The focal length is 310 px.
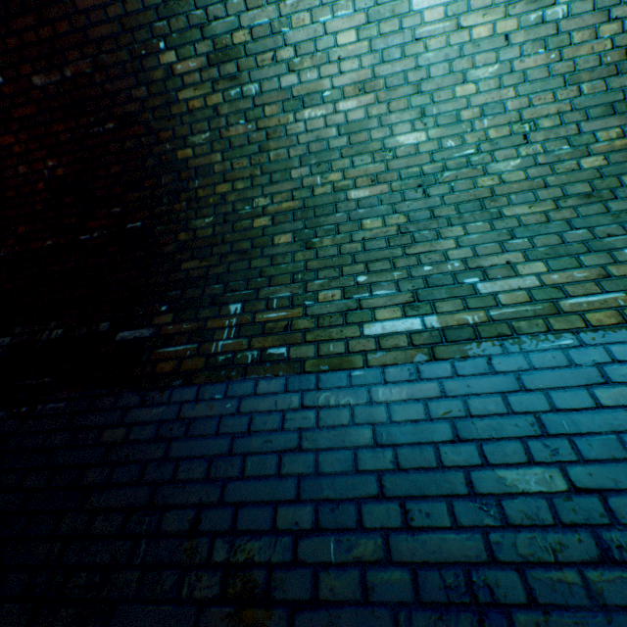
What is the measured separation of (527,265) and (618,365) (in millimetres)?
645

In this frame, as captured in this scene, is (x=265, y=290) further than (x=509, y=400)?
Yes

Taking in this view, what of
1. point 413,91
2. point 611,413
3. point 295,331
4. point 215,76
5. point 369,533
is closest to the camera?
point 369,533

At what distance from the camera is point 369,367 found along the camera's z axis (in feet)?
4.92

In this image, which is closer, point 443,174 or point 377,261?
point 377,261

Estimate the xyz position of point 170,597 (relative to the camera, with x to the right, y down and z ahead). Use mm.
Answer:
(-482, 959, 1061)

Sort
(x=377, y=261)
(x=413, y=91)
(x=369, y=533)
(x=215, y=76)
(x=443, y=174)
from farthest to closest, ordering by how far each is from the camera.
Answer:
(x=215, y=76), (x=413, y=91), (x=443, y=174), (x=377, y=261), (x=369, y=533)

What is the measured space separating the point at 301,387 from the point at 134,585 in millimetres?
922

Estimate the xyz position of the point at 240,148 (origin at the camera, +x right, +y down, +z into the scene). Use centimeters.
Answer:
(-58, -132, 250)

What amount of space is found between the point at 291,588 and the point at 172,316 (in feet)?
5.15

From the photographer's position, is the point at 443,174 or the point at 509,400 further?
the point at 443,174

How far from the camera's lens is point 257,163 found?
8.07 feet

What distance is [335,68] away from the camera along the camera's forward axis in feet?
7.77

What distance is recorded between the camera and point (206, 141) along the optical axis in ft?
8.37

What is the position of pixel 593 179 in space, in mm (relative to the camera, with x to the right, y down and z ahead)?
(1719, -822, 1927)

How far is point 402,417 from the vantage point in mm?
1311

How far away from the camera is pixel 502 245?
5.97 feet

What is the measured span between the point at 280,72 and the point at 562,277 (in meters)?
2.41

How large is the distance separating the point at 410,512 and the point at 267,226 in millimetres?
1912

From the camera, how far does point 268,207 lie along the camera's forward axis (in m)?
2.35

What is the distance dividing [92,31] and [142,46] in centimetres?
41

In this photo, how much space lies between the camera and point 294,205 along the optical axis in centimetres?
231

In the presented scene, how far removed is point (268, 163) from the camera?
8.02 ft
